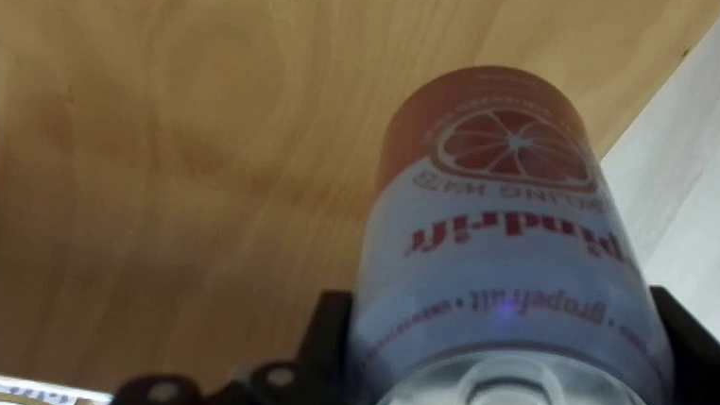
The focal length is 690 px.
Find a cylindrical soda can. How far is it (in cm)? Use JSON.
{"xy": [508, 350], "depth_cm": 11.8}
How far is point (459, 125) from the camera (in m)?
0.166
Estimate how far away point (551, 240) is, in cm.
13.3
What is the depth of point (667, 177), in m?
1.240
